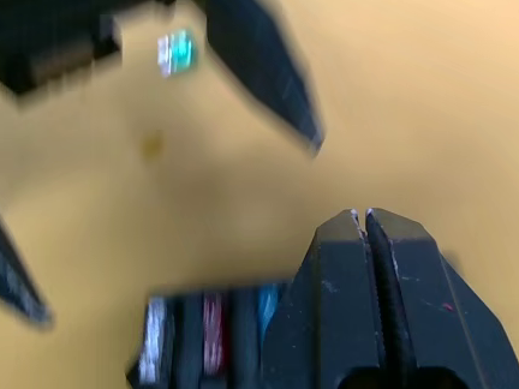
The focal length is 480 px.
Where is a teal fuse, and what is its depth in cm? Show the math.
Location: (178, 54)
Endpoints: (159, 58), (194, 46)
Size in the image = sqrt((194 - 159)**2 + (58 - 46)**2) = 37 px
Real size ~ 1.7 cm
Depth = focal length * real size / size in the image = 480 * 1.7 / 37 = 22.1 cm
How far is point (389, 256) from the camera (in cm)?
7.4
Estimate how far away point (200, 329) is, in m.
0.134
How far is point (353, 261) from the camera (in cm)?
7.2
